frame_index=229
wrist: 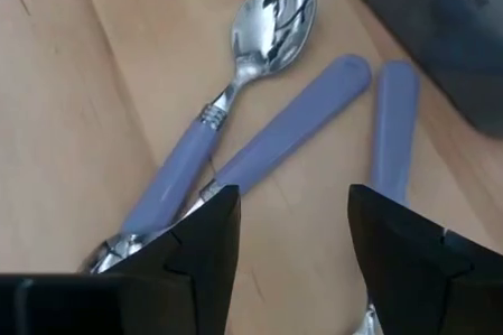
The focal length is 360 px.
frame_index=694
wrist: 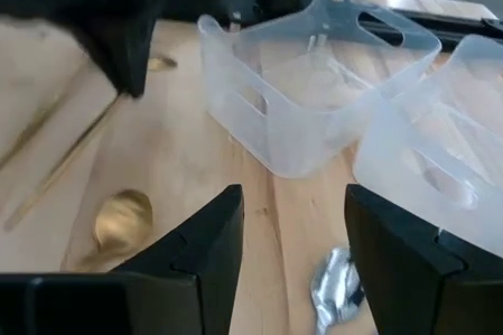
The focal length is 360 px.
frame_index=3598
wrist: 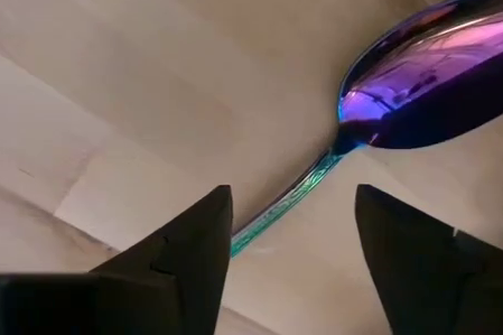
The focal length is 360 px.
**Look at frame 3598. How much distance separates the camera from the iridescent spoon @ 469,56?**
I'd estimate 10.3cm.

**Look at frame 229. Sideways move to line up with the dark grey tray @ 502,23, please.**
Estimate: 6.5cm right.

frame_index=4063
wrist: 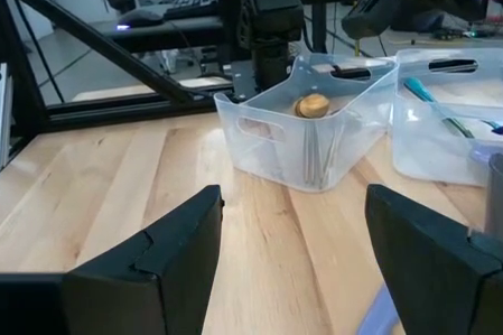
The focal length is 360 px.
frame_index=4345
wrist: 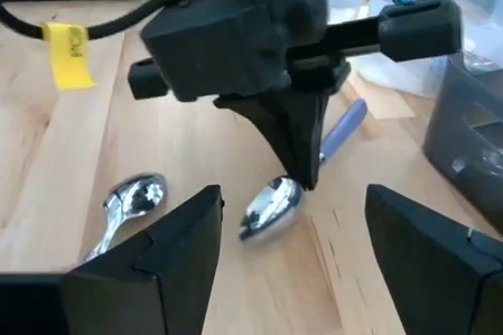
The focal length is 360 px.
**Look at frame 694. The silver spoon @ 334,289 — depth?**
The depth is 22.7cm.

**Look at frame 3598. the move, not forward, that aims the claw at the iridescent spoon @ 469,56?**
4.8cm right and 4.0cm up to line up with the iridescent spoon @ 469,56.

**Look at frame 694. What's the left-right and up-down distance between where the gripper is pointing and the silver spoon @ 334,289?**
Just 3.3cm right and 11.4cm down.

